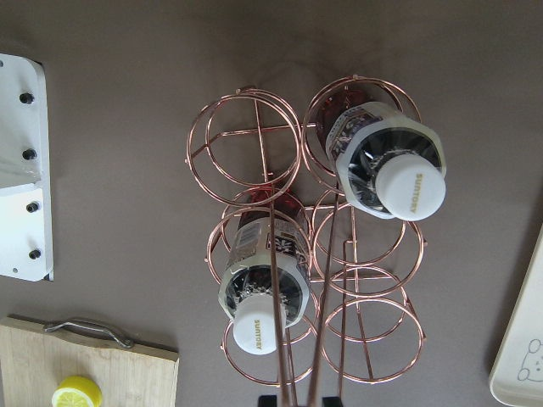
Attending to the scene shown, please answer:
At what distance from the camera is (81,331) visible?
505 millimetres

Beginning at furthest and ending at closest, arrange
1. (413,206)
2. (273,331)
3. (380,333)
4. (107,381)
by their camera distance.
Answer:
1. (107,381)
2. (380,333)
3. (273,331)
4. (413,206)

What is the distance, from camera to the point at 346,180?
9.70 inches

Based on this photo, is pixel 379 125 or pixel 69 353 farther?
pixel 69 353

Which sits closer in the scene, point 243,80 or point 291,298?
point 291,298

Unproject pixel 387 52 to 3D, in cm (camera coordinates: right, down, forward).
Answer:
(10.8, -14.3, 36.8)

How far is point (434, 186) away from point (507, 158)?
25.2 cm

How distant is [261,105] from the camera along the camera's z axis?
394 millimetres

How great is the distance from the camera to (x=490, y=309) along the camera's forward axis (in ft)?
1.47

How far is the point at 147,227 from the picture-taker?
1.483 feet

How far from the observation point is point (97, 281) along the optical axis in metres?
0.48

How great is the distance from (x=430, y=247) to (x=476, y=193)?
0.238ft

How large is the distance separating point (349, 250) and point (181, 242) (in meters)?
0.19

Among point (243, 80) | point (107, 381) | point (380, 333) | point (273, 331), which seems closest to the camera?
point (273, 331)

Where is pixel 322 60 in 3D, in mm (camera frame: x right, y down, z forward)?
(48, -138, 376)

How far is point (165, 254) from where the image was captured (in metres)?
0.46

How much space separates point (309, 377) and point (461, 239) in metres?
0.25

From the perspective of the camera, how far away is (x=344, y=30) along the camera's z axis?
0.36m

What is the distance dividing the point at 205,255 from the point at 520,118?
0.35 metres

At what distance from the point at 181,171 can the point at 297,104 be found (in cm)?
14.3

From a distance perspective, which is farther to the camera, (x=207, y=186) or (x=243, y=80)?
(x=207, y=186)

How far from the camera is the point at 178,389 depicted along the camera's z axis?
20.82 inches

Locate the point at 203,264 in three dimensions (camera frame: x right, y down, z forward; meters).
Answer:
(-0.080, 0.069, 0.461)
